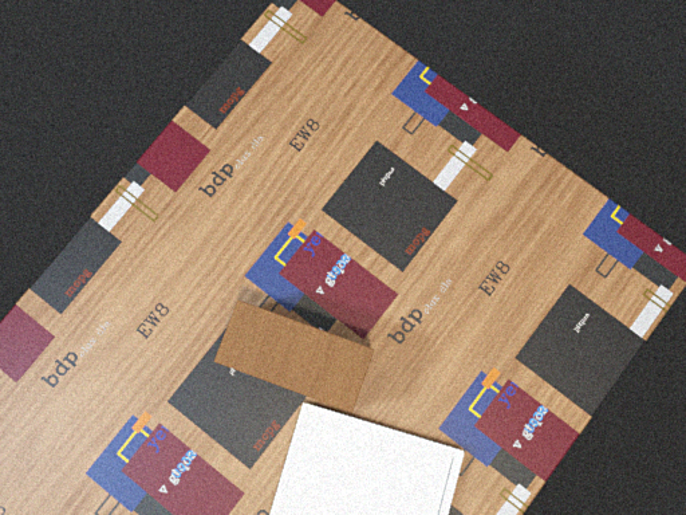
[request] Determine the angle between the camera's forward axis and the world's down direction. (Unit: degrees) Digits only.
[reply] 9
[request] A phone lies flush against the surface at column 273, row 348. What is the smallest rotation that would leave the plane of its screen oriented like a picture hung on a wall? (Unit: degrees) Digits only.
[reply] 90
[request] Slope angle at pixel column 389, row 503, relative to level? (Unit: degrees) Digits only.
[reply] 0
